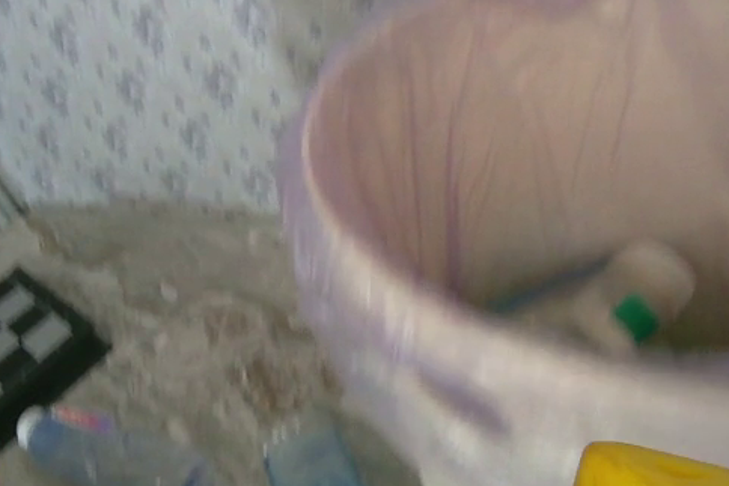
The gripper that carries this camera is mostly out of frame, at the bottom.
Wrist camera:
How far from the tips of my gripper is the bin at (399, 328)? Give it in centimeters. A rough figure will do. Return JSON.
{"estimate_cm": 7}
